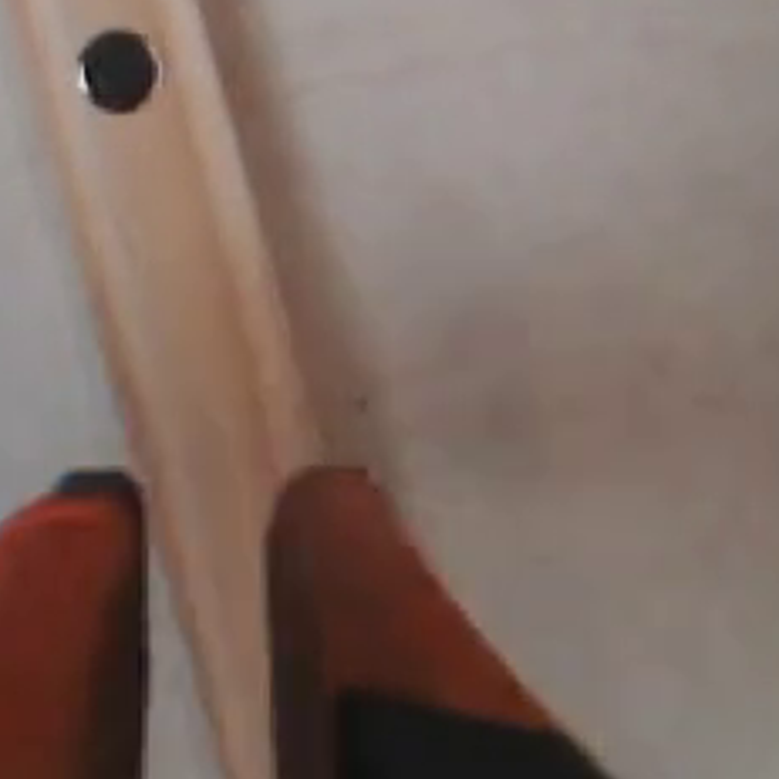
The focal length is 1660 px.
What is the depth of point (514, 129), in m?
0.154
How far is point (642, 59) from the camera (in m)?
0.155
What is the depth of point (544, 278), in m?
0.156
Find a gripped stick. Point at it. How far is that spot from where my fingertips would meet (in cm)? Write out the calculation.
Where the fingertips would meet: at (223, 590), depth ≈ 12.0 cm
Gripped stick: at (106, 1), depth ≈ 14.5 cm
Ahead = object depth - fingertip depth = 14.5 - 12.0 = 2.5 cm
Right of the fingertips ≈ -1.0 cm
Down from the fingertips ≈ -4.5 cm
Straight-line distance = sqrt(ahead^2 + right^2 + down^2) = sqrt(2.5^2 + (-1.0)^2 + (-4.5)^2) = 5.2 cm
